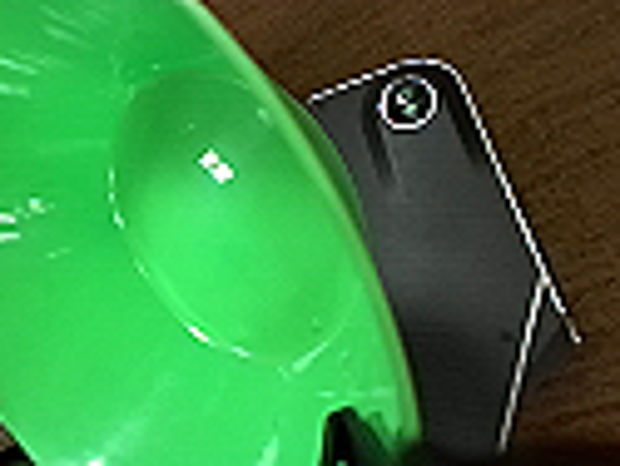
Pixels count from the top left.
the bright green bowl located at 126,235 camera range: 19.7 cm
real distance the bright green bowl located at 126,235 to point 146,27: 9.1 cm
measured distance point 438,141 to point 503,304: 16.4 cm
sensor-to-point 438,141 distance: 43.9 cm
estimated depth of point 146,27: 14.4 cm
